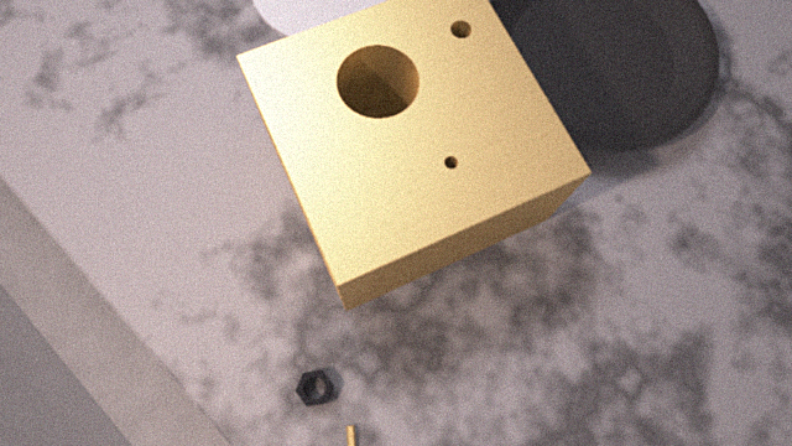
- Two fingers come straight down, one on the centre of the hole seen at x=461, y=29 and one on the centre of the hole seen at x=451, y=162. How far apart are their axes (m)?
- 0.068 meters
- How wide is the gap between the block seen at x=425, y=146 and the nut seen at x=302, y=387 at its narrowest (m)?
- 0.032 meters
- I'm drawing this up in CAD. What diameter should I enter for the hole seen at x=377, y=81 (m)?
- 0.038 meters
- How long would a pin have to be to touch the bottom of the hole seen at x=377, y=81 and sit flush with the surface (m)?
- 0.062 meters
